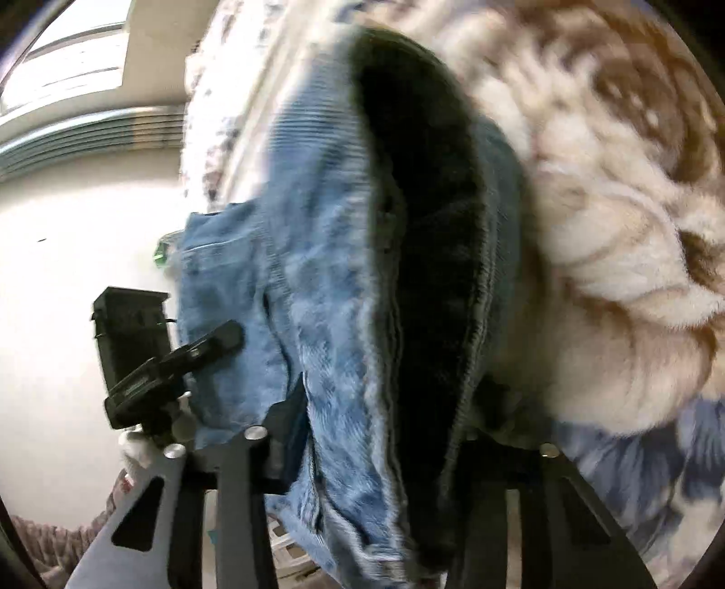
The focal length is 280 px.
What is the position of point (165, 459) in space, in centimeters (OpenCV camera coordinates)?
(-5.5, 4.3, 5.5)

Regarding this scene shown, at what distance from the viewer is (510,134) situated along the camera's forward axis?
10.7 centimetres

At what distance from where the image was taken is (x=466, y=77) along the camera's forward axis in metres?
0.114

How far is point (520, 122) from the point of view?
0.334 ft

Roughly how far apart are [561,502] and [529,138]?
148 millimetres

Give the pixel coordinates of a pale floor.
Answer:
(68, 226)

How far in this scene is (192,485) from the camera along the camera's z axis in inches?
2.10

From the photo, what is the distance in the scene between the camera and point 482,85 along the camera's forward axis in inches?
4.32

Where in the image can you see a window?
(63, 68)

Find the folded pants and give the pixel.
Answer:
[326,295]

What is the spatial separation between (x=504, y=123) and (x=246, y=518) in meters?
0.183

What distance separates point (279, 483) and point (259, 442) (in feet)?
0.045

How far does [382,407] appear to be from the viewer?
0.062m

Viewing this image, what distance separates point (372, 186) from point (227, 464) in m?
0.077

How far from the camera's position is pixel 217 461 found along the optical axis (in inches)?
2.39

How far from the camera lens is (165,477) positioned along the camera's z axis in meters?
0.049

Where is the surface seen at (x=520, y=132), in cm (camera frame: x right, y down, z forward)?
(8.1, -8.7, 10.3)
